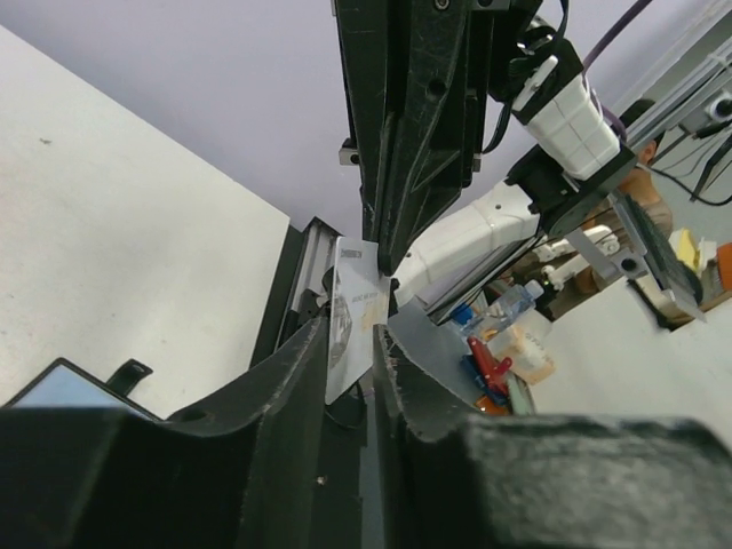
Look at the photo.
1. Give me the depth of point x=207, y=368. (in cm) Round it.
46 centimeters
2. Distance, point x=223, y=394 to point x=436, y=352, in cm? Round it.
75 centimeters
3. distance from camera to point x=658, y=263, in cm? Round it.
57 centimeters
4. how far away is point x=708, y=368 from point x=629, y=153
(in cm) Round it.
222 centimeters
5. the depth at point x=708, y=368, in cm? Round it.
212 centimeters
